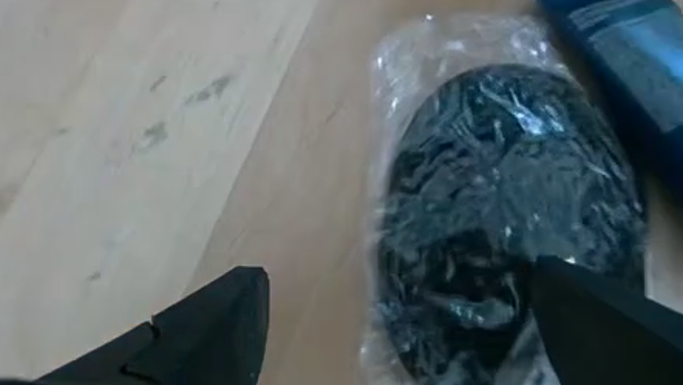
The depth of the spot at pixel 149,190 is 12.3cm.
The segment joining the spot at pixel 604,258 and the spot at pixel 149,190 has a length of 10.8cm.
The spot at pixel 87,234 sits 11.9cm from the camera.
